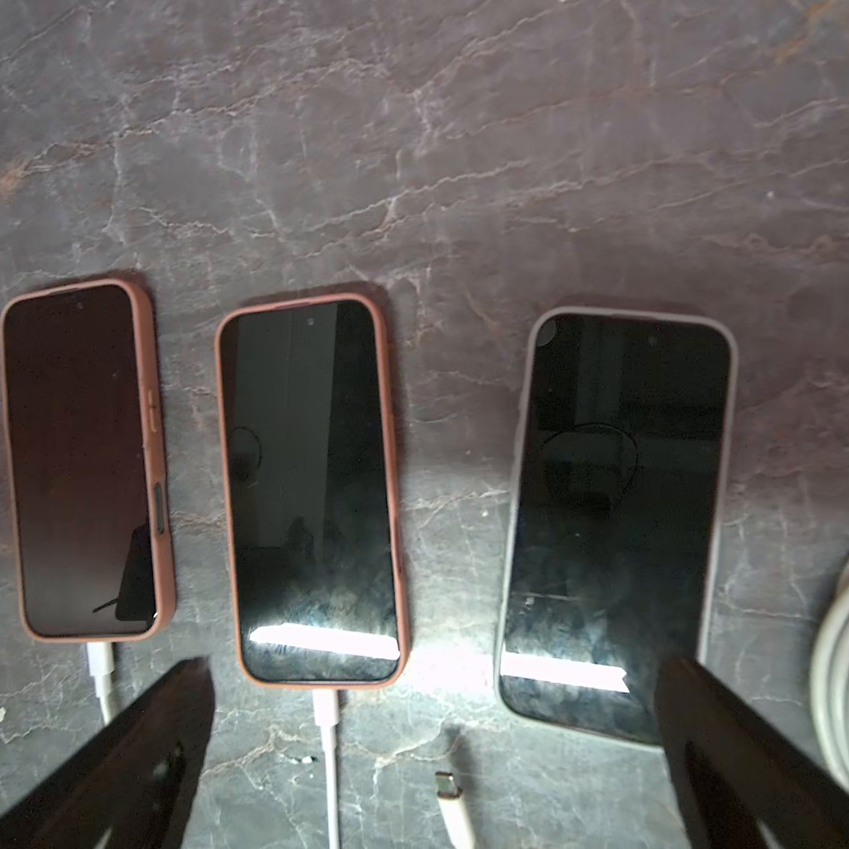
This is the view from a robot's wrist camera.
Question: how wide is the phone seen at (626, 402), more than 10 centimeters? Yes or no?
Answer: no

